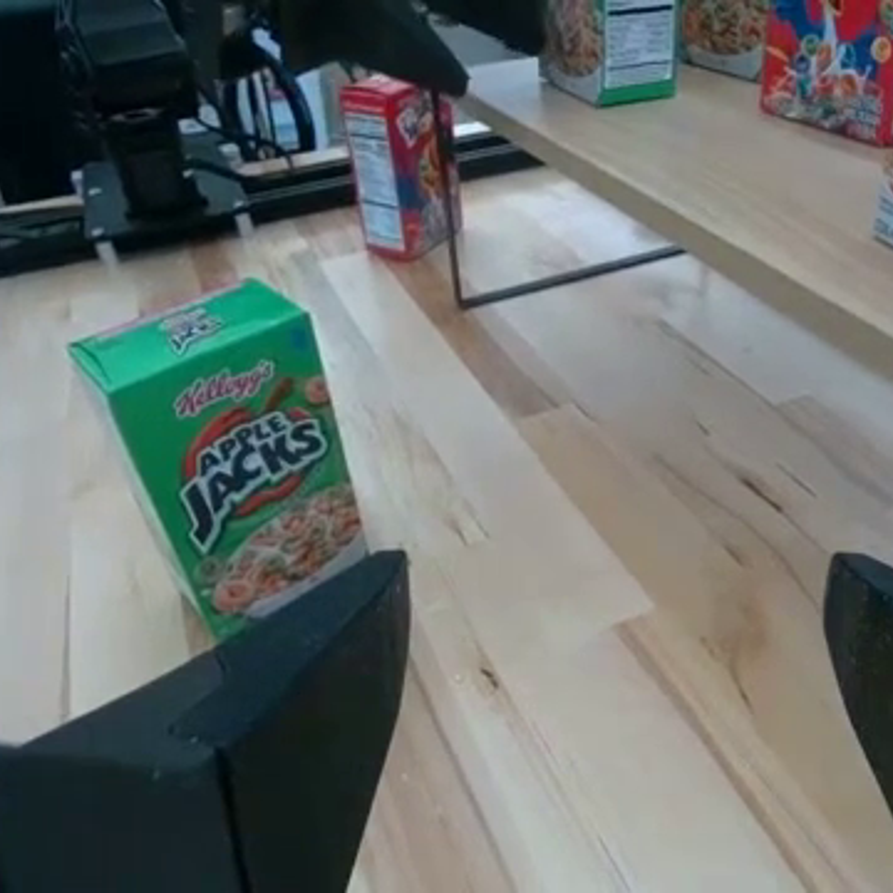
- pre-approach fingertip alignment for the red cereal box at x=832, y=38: 101 mm to the right, 99 mm up
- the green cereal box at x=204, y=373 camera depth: 265 mm
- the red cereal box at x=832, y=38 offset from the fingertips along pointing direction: 257 mm
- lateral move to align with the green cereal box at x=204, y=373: 125 mm to the left
